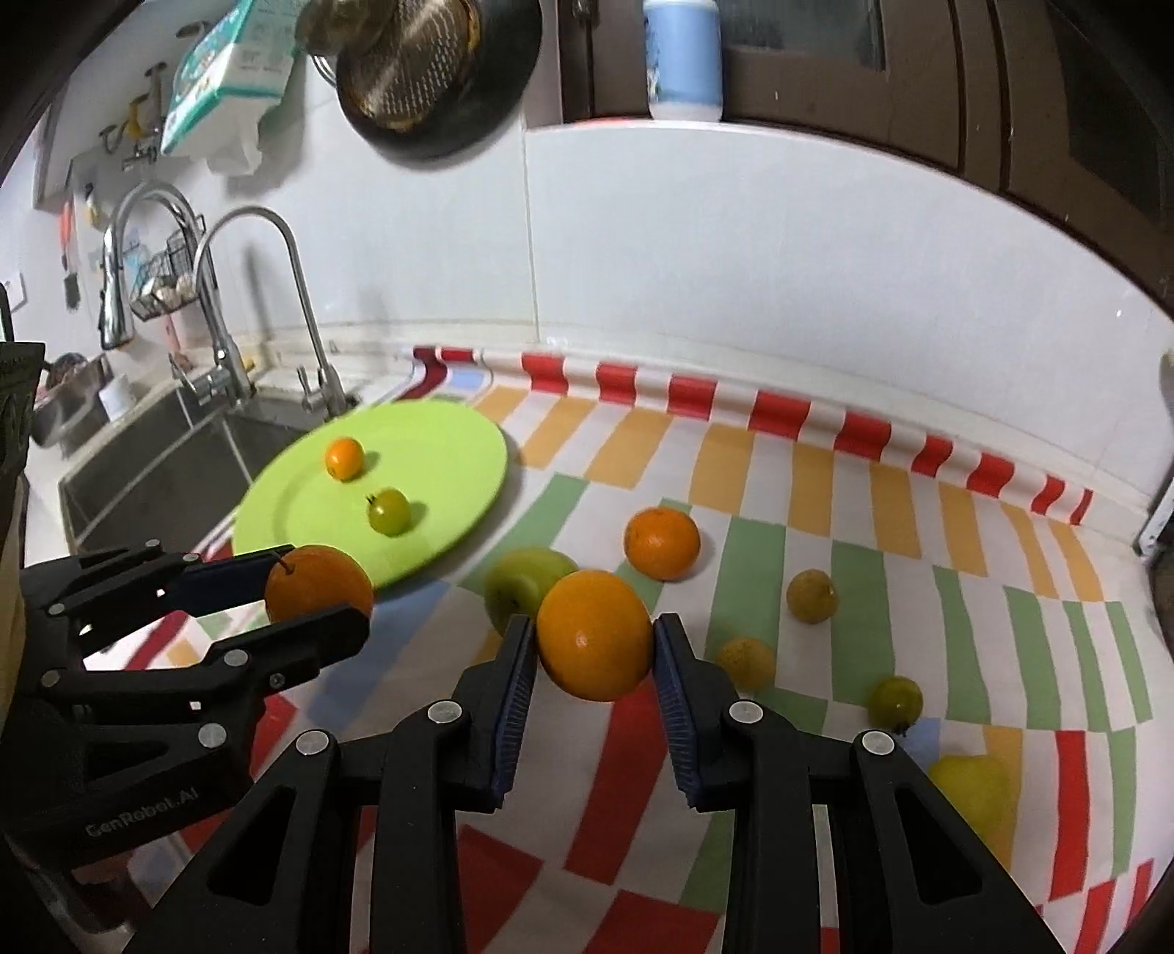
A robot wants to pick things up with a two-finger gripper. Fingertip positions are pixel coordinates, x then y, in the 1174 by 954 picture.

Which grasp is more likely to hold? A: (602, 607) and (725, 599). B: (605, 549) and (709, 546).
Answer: B

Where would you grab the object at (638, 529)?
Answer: [[598, 549], [721, 567]]

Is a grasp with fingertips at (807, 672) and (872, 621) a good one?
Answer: No

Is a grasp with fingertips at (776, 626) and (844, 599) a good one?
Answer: Yes

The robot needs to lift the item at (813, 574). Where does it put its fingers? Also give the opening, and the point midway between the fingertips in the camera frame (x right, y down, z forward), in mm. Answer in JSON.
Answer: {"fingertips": [[771, 584], [848, 622]], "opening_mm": 50, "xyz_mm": [117, 53, 221]}

